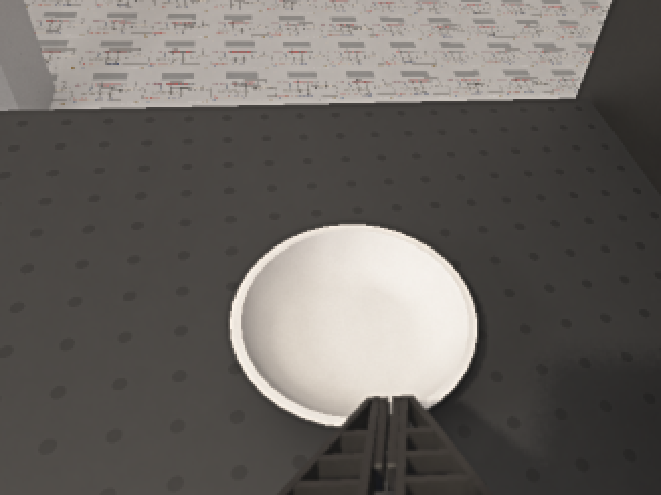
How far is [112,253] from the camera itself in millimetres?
239

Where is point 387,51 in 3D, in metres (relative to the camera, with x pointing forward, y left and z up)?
(1.967, -0.201, 0.664)

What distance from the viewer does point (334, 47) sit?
6.451 feet

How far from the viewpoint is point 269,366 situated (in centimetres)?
19.5

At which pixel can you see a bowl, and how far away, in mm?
[352, 322], 213 mm

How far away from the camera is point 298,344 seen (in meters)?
0.21

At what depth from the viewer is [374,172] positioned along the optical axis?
0.28 meters

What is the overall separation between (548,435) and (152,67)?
1.84 meters

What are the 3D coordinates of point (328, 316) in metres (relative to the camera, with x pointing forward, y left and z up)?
(0.215, -0.001, -0.024)

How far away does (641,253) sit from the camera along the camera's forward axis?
244mm

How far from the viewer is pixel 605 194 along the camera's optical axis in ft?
0.88

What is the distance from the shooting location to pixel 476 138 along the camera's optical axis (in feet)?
0.97

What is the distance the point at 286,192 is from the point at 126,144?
77 mm
